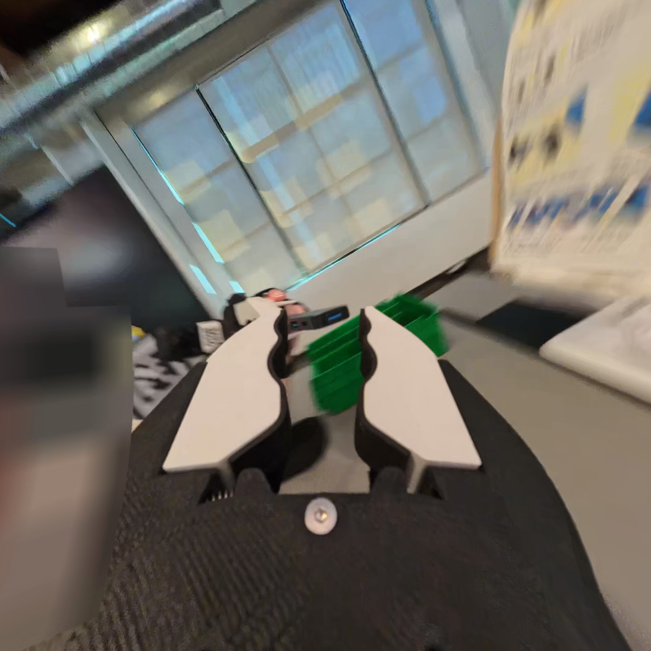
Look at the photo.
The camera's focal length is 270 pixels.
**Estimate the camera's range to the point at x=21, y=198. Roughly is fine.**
1.3 metres, roughly.

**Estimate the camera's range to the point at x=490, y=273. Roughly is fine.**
2.6 metres, roughly.

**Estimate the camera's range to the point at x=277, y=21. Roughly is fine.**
2.4 metres, roughly.

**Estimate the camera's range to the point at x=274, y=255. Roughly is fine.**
2.9 metres, roughly.

